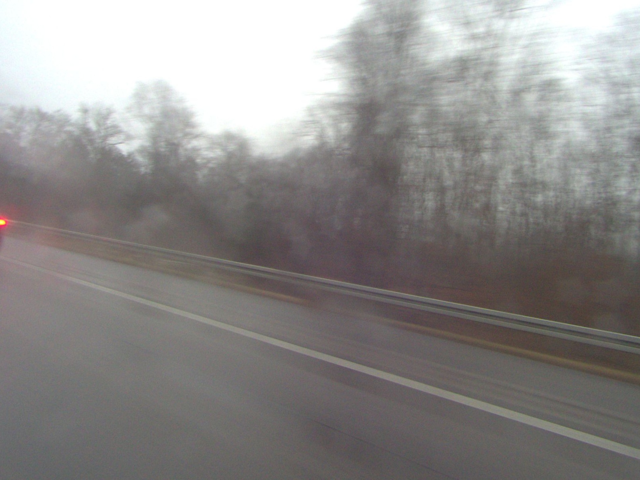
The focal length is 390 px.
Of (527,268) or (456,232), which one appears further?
(456,232)

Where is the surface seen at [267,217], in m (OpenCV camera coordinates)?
(-3.48, -1.43, 26.47)

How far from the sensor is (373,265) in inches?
993

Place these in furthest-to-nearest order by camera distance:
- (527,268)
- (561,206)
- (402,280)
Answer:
1. (561,206)
2. (402,280)
3. (527,268)

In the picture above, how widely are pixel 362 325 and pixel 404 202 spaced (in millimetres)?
17394

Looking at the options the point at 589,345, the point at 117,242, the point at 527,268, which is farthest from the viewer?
the point at 527,268

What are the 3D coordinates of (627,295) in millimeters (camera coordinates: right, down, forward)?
(13260, 2307, 16553)

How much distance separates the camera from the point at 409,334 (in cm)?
841

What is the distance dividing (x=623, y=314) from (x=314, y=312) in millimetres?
16544

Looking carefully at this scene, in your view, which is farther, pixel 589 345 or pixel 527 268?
pixel 527 268

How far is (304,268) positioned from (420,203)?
8.66 m

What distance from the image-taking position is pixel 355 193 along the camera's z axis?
2689cm

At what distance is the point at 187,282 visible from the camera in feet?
41.3

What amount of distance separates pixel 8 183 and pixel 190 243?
87.3 ft

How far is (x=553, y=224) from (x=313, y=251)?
17.2 meters

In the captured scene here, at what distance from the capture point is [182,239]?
113ft

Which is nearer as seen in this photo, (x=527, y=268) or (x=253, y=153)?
(x=527, y=268)

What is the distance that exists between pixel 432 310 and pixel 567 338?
2.74 m

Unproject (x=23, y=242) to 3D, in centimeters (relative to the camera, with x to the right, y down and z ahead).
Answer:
(-668, 6, 911)

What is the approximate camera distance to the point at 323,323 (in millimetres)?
8576

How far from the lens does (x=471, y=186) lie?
2271 cm

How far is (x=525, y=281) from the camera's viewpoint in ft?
61.5

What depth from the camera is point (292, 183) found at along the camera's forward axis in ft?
87.4
